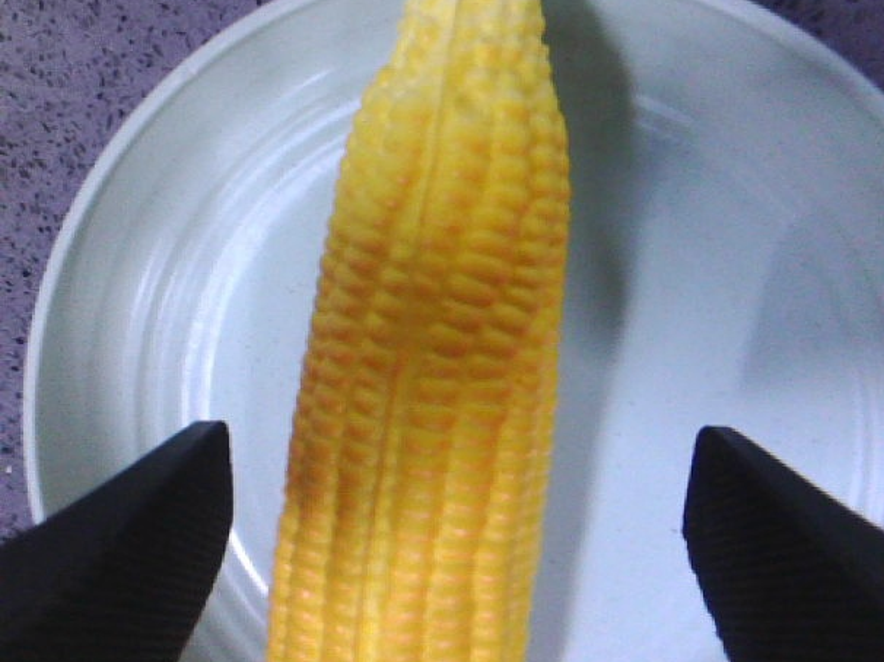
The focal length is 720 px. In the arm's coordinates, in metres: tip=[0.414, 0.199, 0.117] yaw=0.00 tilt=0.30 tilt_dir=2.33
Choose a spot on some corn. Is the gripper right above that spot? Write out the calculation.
Corn: pixel (419, 449)
Where the gripper would land: (469, 474)
Error right in the picture ≈ -0.008 m
Error up in the picture ≈ 0.006 m
Picture right, in the arm's axes = (cos(yaw), sin(yaw)) = (cos(0.00), sin(0.00)) = (1.000, 0.000)
Picture up, in the arm's axes = (-sin(yaw), cos(yaw)) = (0.000, 1.000)
Move = error right · picture right + error up · picture up = -0.008 · (1.000, 0.000) + 0.006 · (0.000, 1.000) = (-0.008, 0.006) m
Target = tip + move = (0.414, 0.199) + (-0.008, 0.006) = (0.406, 0.205) m
Distance to move = √((-0.008)² + 0.006²) = 0.010 m
Lined up (within 0.02 m)? 0.010 < 0.02, so yes
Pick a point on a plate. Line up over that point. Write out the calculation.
Plate: pixel (750, 283)
Where the gripper would land: (469, 474)
Error right in the picture ≈ 0.049 m
Error up in the picture ≈ 0.029 m
Picture right, in the arm's axes = (cos(yaw), sin(yaw)) = (cos(0.00), sin(0.00)) = (1.000, 0.000)
Picture up, in the arm's axes = (-sin(yaw), cos(yaw)) = (0.000, 1.000)
Move = error right · picture right + error up · picture up = 0.049 · (1.000, 0.000) + 0.029 · (0.000, 1.000) = (0.049, 0.029) m
Target = tip + move = (0.414, 0.199) + (0.049, 0.029) = (0.463, 0.228) m
Distance to move = √(0.049² + 0.029²) = 0.057 m
Lined up already (within 0.02 m)? 0.057 ≥ 0.02, so no
